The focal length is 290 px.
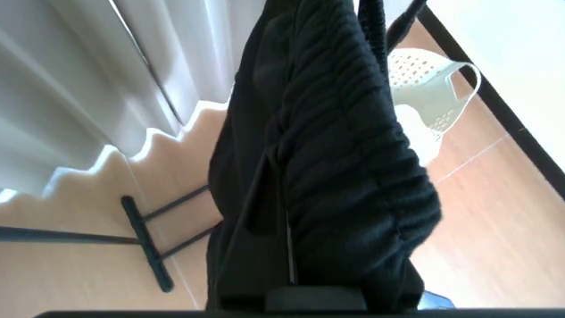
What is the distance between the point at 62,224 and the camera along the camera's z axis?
1141 millimetres

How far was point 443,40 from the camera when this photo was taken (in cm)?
159.3

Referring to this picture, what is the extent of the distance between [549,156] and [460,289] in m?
0.79

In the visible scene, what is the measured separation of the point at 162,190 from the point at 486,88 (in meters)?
1.66

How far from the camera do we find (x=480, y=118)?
152.0 centimetres

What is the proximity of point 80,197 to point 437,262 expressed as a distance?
1.53 meters

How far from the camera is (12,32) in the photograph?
1.881ft

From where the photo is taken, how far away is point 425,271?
1248mm

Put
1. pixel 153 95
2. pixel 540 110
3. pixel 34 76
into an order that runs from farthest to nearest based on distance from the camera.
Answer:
pixel 540 110, pixel 153 95, pixel 34 76

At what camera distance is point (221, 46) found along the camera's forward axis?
1.00 meters

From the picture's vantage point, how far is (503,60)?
1.38m

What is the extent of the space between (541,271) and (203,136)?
5.323ft

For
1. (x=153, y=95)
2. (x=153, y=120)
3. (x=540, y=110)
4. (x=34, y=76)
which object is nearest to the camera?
(x=34, y=76)

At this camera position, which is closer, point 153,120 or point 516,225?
point 153,120

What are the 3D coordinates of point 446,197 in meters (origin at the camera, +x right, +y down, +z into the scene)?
(0.761, 0.180, 1.357)

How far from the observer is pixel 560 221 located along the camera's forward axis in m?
1.38

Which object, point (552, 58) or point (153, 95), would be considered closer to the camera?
point (153, 95)

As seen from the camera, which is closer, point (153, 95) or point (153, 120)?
point (153, 95)

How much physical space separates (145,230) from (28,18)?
2.633ft

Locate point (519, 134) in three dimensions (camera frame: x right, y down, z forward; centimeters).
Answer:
(119.0, -12.4, 147.0)

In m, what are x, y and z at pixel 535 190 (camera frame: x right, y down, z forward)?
(1.232, 0.155, 1.424)

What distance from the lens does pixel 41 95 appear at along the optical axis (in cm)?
76.4

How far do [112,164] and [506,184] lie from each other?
5.985ft
